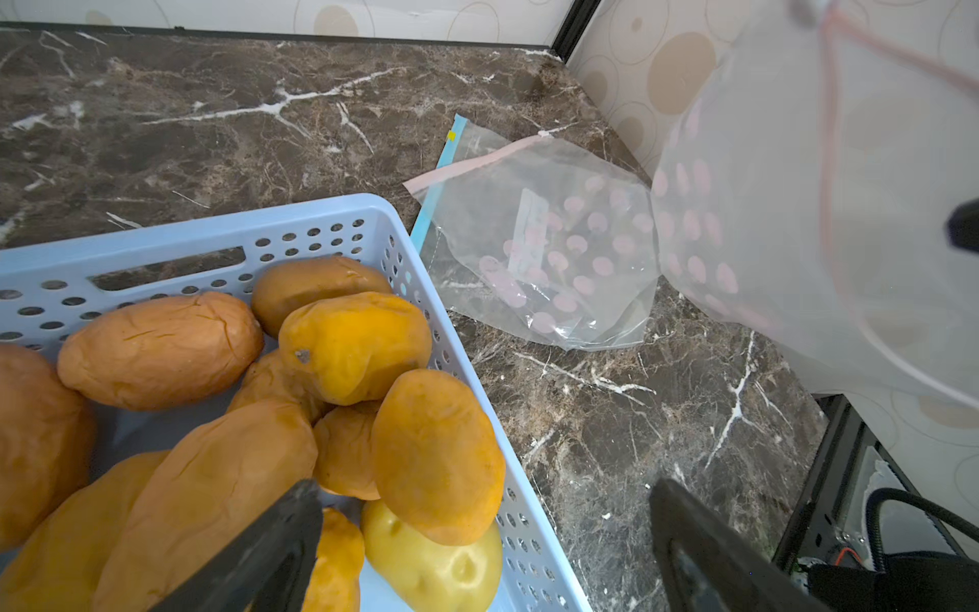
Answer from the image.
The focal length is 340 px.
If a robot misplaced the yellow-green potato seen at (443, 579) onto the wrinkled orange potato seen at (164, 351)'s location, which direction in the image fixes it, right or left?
right
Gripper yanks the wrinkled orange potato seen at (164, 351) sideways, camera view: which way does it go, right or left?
right
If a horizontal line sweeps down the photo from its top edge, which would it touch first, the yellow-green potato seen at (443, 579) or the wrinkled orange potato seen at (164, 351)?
the wrinkled orange potato
